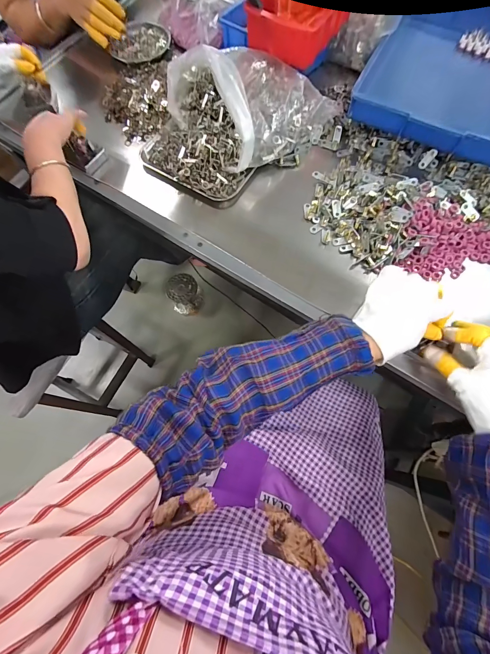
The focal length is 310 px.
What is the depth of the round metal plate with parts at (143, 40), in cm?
66.8
